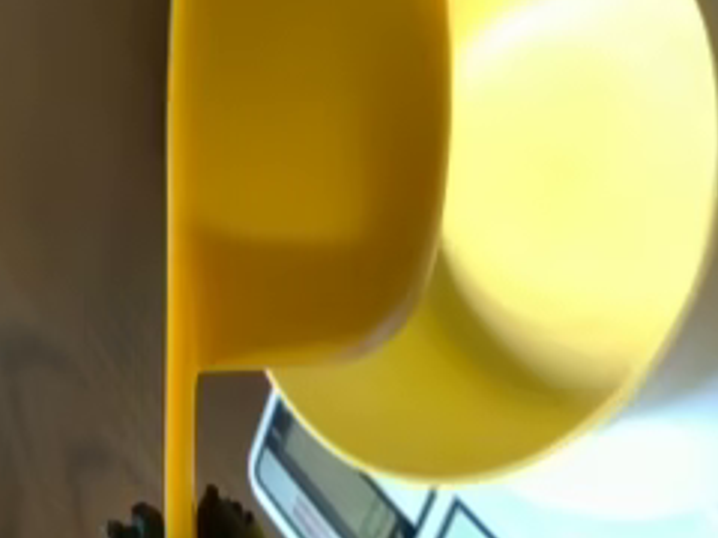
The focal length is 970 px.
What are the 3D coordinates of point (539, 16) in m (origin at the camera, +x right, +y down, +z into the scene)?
(0.036, -0.052, 0.209)

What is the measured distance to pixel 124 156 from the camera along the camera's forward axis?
17.18 inches

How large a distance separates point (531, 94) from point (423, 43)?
0.12 metres

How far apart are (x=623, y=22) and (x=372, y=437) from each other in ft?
0.31

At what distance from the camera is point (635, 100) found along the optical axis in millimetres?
198

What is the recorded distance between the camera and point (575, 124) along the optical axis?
0.21 meters

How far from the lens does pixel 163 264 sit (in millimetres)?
405

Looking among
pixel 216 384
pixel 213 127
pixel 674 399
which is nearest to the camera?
pixel 213 127

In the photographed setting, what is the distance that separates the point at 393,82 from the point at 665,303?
0.365 feet

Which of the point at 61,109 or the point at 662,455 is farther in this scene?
the point at 61,109

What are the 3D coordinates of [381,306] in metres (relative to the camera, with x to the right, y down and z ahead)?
(0.002, 0.004, 0.105)

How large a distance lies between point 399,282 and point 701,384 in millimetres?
112

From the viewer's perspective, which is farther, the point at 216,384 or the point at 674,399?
the point at 216,384

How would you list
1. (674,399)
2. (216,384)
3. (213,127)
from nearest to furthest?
(213,127), (674,399), (216,384)

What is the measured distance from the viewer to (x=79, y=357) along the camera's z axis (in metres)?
0.45

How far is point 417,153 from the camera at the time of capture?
105 mm

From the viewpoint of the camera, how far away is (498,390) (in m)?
0.22

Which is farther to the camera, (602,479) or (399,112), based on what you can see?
(602,479)

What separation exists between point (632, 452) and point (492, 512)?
51 mm

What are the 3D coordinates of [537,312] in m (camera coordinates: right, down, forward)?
(0.036, 0.009, 0.216)

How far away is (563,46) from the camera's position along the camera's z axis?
0.681ft

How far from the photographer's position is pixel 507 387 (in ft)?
0.71

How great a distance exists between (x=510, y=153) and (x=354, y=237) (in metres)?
0.12
